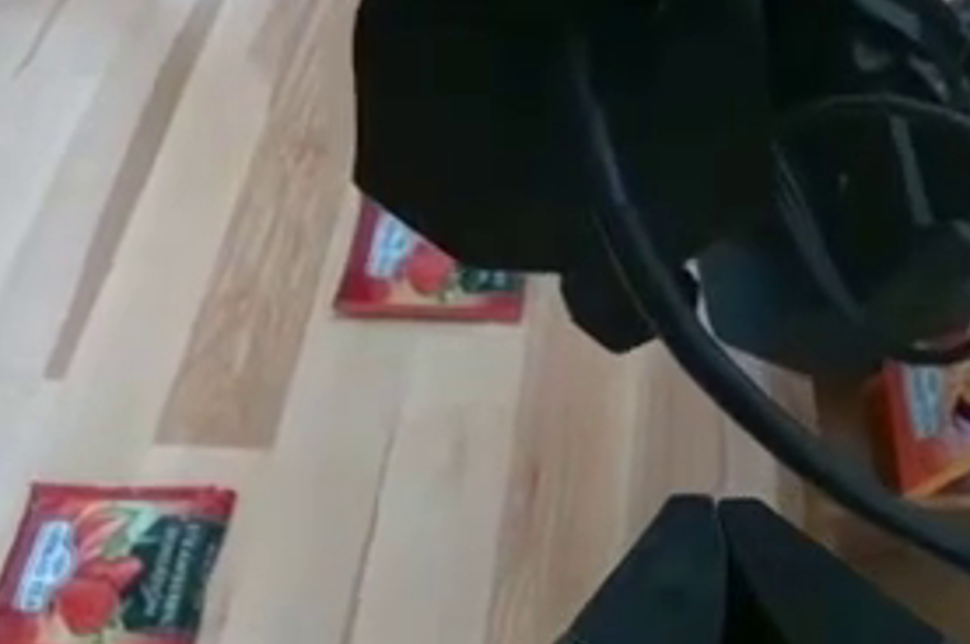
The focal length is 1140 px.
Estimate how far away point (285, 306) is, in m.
0.452
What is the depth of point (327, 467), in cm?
40.9
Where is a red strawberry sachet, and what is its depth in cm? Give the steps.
Location: (117, 547)
Endpoints: (1, 571), (204, 580)
Apparent size = sqrt((204 - 1)^2 + (580 - 571)^2) = 203 px
Actual size: about 7.1 cm
Depth = focal length * actual size / apparent size = 1140 * 7.1 / 203 = 39.9 cm
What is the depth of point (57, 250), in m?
0.473
